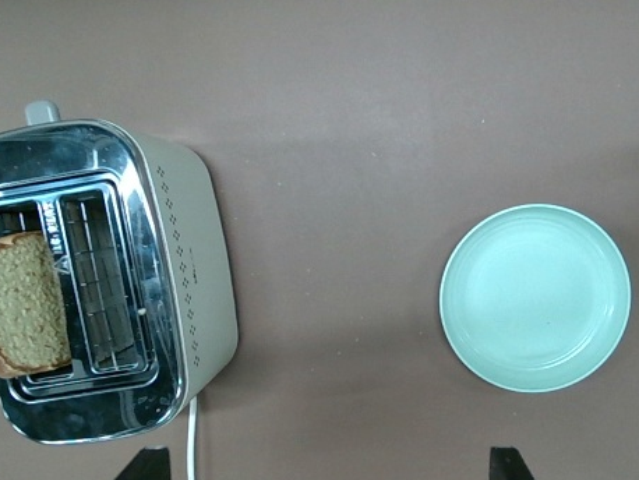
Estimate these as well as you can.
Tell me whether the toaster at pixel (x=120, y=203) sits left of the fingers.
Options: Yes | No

Yes

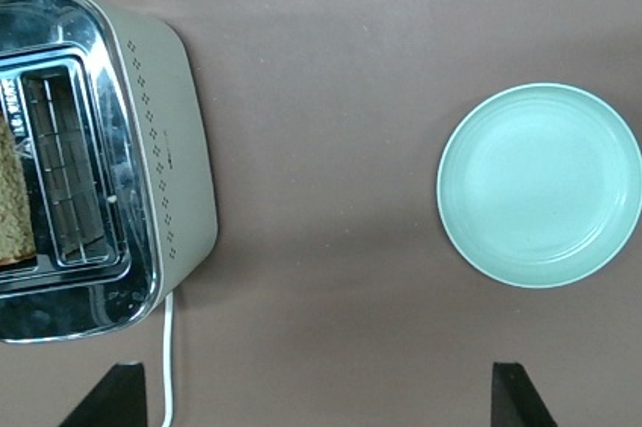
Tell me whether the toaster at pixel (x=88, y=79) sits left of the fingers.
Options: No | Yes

Yes

